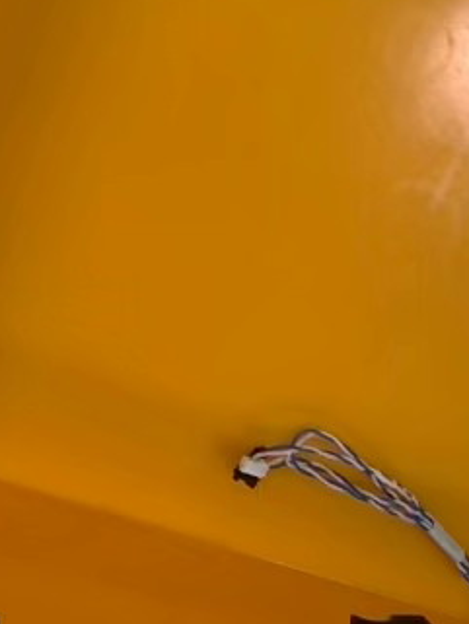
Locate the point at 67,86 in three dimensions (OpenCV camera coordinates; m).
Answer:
(-0.048, -0.065, 0.215)

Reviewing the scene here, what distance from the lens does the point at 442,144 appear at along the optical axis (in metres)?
0.239

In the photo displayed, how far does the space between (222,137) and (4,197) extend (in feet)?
0.222

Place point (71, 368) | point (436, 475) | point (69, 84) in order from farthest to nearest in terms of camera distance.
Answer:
point (436, 475) > point (71, 368) > point (69, 84)

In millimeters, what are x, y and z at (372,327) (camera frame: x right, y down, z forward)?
(45, 5, 260)

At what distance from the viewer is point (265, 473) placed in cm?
26.5

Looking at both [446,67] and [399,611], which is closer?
[446,67]

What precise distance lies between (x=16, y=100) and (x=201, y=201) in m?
0.062

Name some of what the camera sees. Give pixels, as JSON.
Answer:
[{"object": "twisted blue-and-white cable", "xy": [444, 539]}]

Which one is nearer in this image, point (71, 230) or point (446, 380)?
point (71, 230)

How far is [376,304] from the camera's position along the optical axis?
0.842ft

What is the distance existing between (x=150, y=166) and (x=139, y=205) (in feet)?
0.041

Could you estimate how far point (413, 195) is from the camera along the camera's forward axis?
0.244 metres

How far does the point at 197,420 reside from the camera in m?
0.263

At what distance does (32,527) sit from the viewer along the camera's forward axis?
261 millimetres

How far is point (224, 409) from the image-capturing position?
26.3cm

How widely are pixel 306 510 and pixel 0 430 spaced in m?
0.112

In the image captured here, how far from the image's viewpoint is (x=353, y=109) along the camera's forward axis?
0.230m
